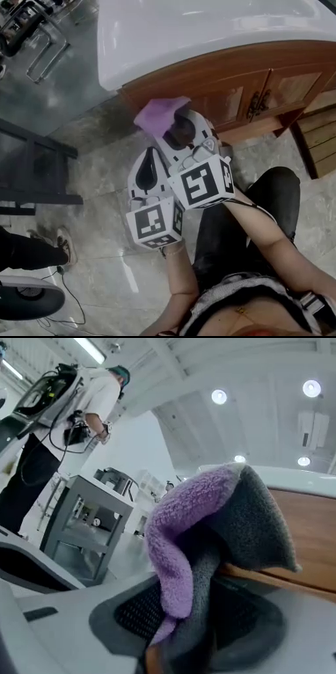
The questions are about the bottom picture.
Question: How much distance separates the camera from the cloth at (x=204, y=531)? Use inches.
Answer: 3.5 in

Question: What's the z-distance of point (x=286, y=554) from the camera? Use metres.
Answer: 0.056 m

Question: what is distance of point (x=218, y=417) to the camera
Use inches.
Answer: 154.4 in

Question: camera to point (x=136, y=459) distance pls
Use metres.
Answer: 3.505 m

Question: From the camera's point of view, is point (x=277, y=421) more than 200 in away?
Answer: No

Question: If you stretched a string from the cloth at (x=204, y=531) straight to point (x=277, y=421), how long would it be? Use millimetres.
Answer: 4995 mm

